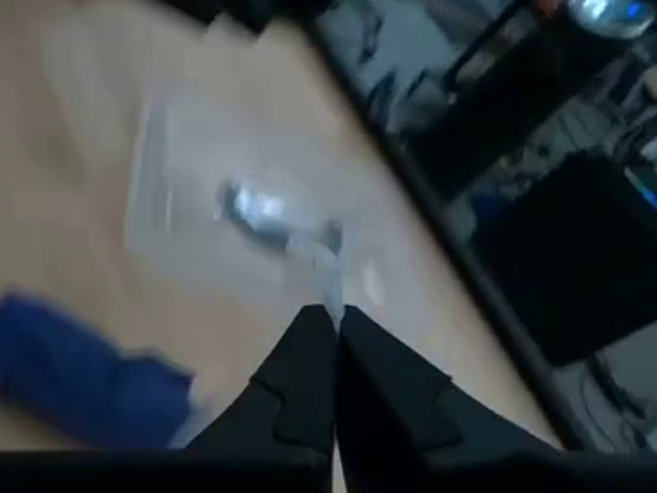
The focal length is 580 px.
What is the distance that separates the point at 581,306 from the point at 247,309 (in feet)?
6.023

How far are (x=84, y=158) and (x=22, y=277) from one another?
0.356 feet

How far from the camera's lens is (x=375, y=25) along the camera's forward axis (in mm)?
3230

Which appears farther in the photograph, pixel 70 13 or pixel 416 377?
pixel 70 13

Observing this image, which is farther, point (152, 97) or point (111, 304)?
point (152, 97)

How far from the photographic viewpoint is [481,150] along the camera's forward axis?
1125 mm

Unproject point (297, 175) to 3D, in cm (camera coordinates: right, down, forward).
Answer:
(-2.9, -6.3, 51.5)

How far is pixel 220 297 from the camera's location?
0.379 metres

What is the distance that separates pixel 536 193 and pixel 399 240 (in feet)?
5.840

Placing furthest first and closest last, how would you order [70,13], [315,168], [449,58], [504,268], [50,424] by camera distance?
[449,58] > [504,268] > [315,168] > [70,13] > [50,424]

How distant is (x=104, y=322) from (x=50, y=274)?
0.132 ft

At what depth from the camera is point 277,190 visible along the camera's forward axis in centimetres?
48.3

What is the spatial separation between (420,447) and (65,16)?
498 mm

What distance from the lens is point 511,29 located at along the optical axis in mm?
3226

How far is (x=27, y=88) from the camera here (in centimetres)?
38.1

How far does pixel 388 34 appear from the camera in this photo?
3.464 m

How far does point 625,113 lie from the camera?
293.3 cm

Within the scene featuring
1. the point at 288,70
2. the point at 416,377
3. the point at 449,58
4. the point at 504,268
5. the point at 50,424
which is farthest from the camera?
the point at 449,58

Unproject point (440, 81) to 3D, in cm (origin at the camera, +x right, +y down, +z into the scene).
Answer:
(63.7, -96.2, 341.5)

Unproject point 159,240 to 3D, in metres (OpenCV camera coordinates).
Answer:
(-0.112, -0.004, 0.375)

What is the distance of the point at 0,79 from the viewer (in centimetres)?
37.0

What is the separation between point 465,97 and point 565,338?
121.4cm
